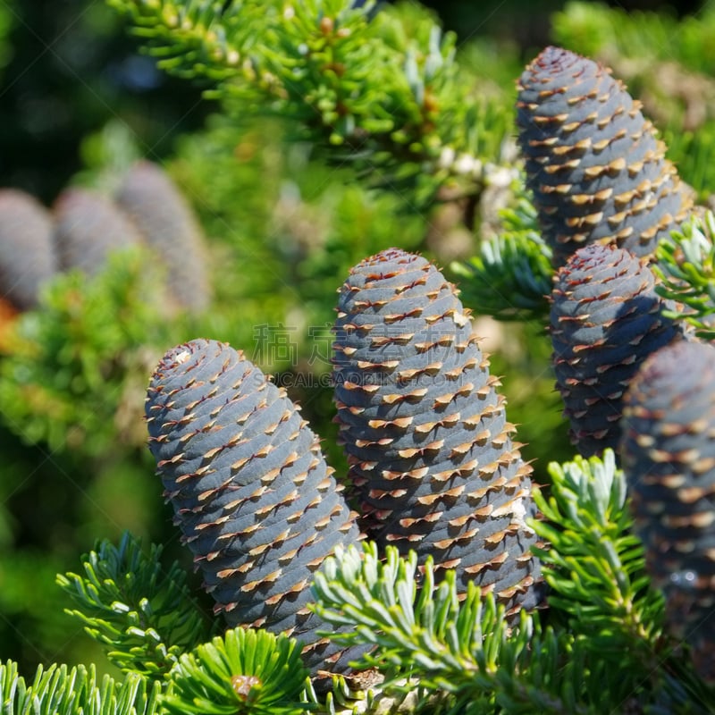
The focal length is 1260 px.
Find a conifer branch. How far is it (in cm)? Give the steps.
Pixel: (136, 606)
Endpoints: (86, 556), (180, 652)
Span in the image = √((180 - 86)² + (652 - 556)²) = 134 px
Actual span ≈ 2.2 cm
Distance from the camera = focal length × actual span / span in the image = 1260 × 2.2 / 134 = 20.7 cm
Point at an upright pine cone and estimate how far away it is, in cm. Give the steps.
Pixel: (430, 428)
Endpoints: (365, 259), (513, 610)
Span in the image = √((513 - 365)² + (610 - 259)²) = 381 px
Actual span ≈ 5.8 cm
Distance from the camera = focal length × actual span / span in the image = 1260 × 5.8 / 381 = 19.2 cm
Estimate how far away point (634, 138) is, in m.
0.217
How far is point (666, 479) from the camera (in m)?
0.154
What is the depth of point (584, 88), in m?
0.217
